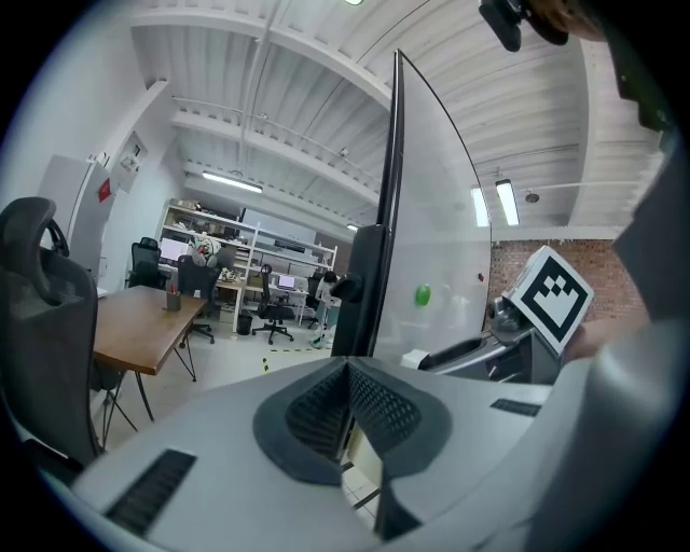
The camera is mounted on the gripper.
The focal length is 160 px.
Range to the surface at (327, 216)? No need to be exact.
459 cm.

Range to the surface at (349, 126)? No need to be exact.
172 cm.

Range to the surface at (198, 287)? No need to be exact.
157 cm.

